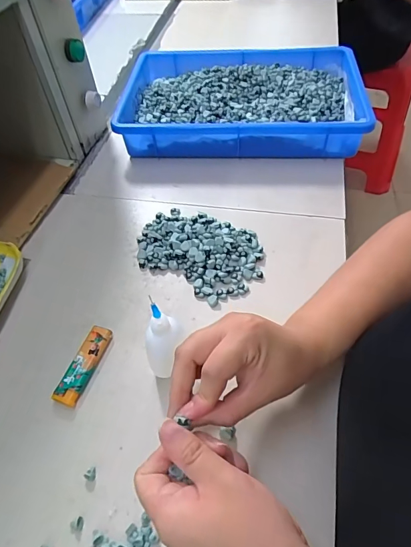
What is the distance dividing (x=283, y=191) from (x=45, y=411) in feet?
1.258

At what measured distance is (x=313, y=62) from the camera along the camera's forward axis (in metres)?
0.653

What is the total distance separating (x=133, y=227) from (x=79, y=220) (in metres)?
0.078

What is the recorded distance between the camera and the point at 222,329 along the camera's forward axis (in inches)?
10.88

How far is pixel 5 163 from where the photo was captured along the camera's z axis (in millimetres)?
567

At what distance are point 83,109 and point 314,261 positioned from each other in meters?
0.413

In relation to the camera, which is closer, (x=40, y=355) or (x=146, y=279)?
(x=40, y=355)

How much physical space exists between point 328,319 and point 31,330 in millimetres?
290

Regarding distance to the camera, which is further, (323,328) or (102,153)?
(102,153)

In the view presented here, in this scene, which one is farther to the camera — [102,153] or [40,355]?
[102,153]

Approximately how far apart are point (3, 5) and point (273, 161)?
38.1cm

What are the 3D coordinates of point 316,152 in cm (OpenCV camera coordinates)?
(16.3, -17.9, 55.1)

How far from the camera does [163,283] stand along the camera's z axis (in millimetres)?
436

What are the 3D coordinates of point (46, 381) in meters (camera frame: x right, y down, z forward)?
(-0.152, 0.103, 0.367)

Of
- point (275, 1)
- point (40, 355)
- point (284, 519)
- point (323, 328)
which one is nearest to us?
point (284, 519)

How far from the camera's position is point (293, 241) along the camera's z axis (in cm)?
46.6

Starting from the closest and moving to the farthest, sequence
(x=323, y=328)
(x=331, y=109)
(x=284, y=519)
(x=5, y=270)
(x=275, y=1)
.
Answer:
(x=284, y=519), (x=323, y=328), (x=5, y=270), (x=331, y=109), (x=275, y=1)

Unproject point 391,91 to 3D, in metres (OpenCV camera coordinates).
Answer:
(0.721, -0.707, 1.444)

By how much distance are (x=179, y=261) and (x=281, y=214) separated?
0.497 ft

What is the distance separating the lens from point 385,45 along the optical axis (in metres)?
1.266

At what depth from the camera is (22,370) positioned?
0.369m

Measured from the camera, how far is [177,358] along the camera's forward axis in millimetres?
269

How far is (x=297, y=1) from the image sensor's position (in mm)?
995
